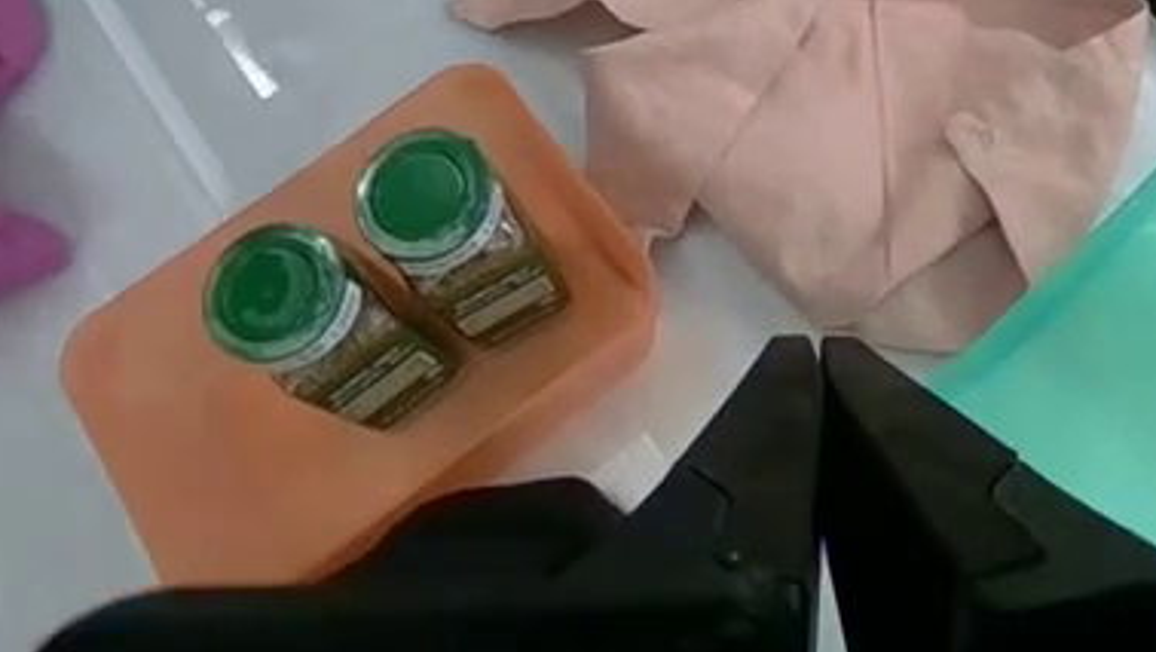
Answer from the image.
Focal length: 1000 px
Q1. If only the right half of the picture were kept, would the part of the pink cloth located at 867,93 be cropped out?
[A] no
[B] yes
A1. A

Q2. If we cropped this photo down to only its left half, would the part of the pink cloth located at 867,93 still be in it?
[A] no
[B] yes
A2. A

